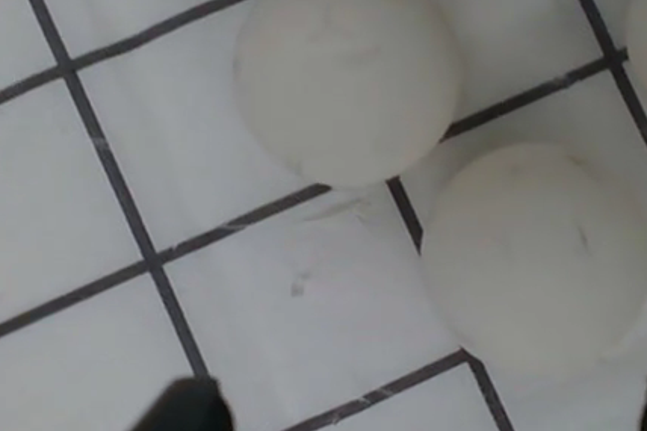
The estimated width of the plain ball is 3.7cm.
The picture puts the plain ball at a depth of 22.1cm.
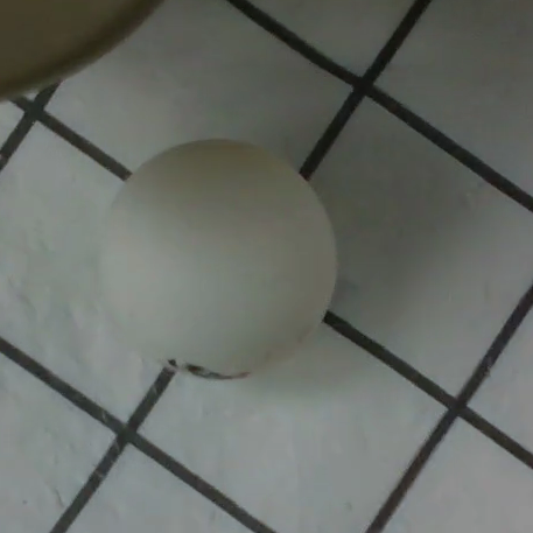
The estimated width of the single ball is 4.0cm.
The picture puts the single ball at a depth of 16.4cm.
